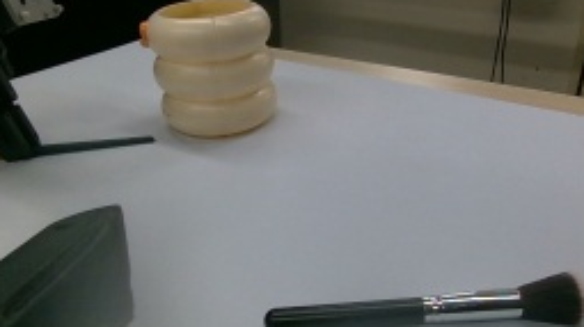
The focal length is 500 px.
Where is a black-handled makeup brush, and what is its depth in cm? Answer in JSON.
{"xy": [422, 312], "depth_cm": 23.2}
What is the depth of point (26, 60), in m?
0.97
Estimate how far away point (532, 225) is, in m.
0.30
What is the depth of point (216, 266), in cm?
28.0
